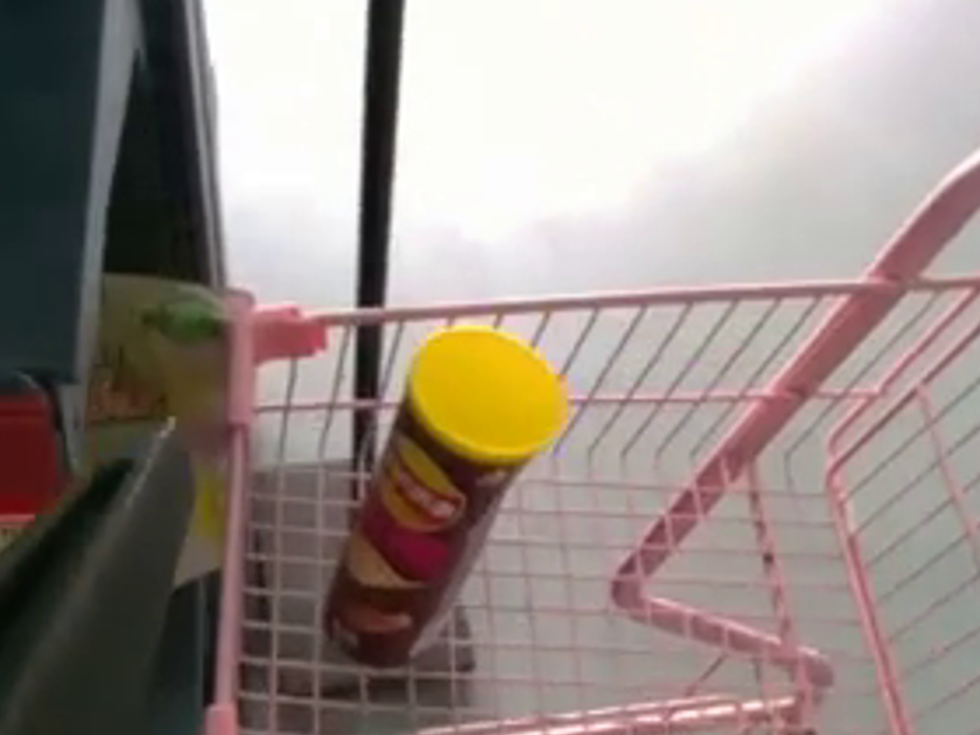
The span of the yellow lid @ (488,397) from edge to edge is 6.8 cm.
